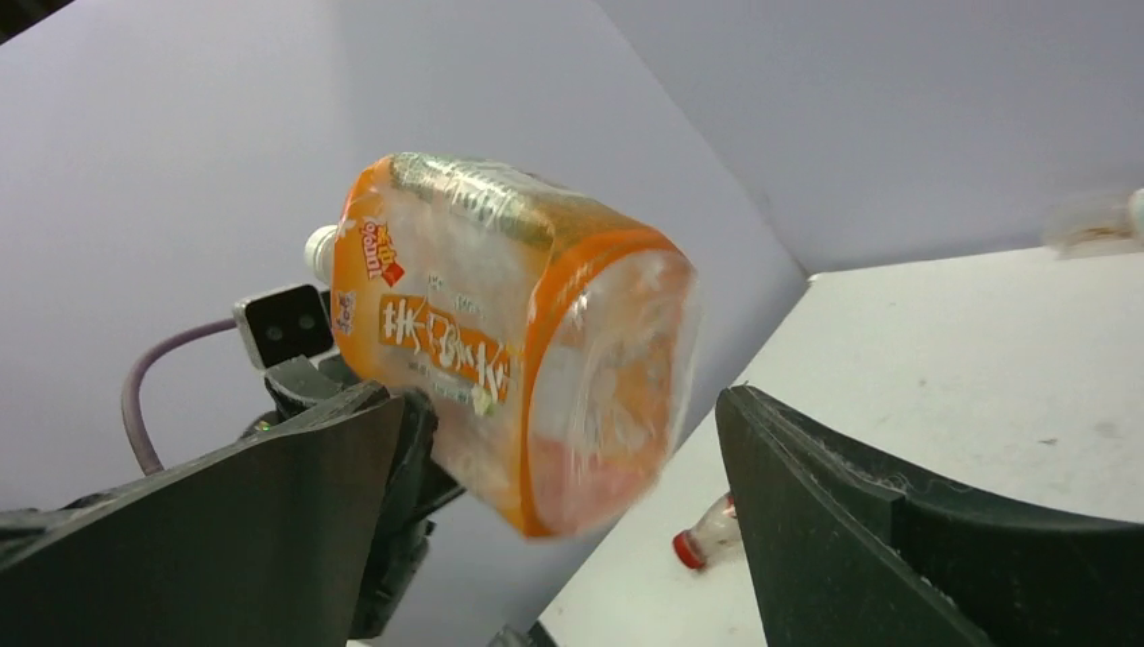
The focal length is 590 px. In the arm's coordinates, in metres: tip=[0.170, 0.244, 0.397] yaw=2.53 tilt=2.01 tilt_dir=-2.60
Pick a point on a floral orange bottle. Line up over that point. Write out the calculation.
Floral orange bottle: at (514, 303)
Spot straight below the gripper: below the image
Offset right in the image: about 0.003 m
Offset up in the image: about 0.020 m
Image right, in the arm's axes = (cos(yaw), sin(yaw)) = (cos(2.53), sin(2.53)) = (-0.819, 0.574)
Image up, in the arm's axes = (-sin(yaw), cos(yaw)) = (-0.574, -0.819)
Move = offset right * image right + offset up * image up = 0.003 * (-0.819, 0.574) + 0.020 * (-0.574, -0.819) = (-0.014, -0.015) m
Target = tip + move = (0.170, 0.244) + (-0.014, -0.015) = (0.156, 0.229) m
Length of the move = sqrt((-0.014)^2 + (-0.015)^2) = 0.021 m
Lined up already (within 0.02 m)? 0.021 >= 0.02, so no
